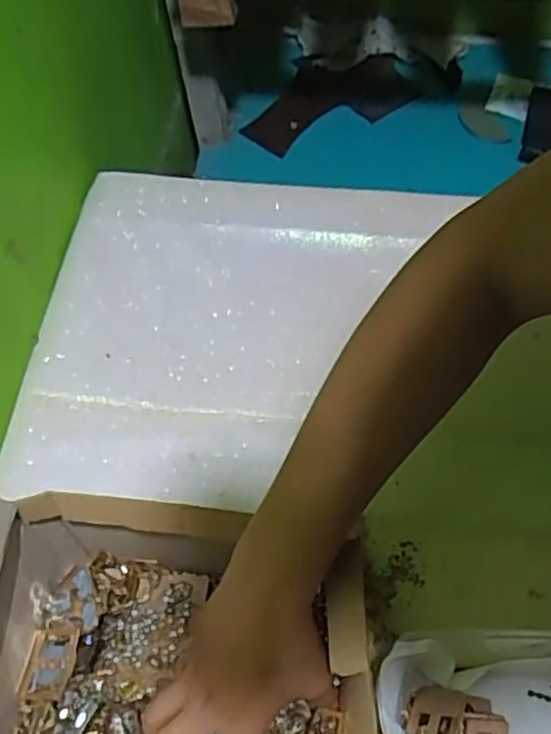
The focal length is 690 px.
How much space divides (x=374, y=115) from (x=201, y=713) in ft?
2.529

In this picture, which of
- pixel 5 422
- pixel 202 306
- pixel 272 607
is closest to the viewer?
pixel 272 607

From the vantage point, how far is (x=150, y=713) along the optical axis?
37.0cm

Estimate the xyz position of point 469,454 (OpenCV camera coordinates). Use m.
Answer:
(0.150, 0.070, 0.516)

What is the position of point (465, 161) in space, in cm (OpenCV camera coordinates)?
(24.0, -24.8, 88.3)

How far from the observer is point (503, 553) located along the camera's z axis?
47.4cm

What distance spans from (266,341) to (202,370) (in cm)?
5.9

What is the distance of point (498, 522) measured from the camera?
48.7cm

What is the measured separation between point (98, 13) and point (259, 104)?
222 mm

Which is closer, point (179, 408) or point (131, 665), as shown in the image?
point (131, 665)

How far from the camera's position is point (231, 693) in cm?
33.8

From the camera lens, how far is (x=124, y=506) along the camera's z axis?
0.403 m

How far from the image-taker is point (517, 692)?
0.417 metres

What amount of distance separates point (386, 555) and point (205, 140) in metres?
0.602

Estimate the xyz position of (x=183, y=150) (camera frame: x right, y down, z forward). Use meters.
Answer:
(-0.118, -0.282, 0.990)

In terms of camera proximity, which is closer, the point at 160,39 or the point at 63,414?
the point at 63,414

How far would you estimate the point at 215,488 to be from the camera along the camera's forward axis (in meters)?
0.517

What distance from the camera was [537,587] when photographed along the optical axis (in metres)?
0.455

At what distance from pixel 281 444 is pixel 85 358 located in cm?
17.6

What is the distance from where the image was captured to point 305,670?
342 mm

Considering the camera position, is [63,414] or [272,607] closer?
[272,607]

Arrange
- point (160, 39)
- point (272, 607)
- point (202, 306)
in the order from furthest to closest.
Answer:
point (160, 39), point (202, 306), point (272, 607)

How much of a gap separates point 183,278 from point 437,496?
288mm
